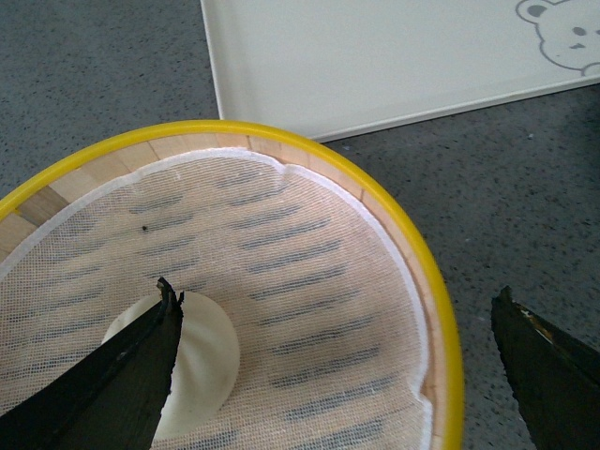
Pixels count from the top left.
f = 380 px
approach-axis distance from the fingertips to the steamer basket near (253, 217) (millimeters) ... 104
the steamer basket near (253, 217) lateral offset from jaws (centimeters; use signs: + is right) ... -3.4
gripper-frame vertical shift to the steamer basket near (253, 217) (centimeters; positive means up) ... -2.8
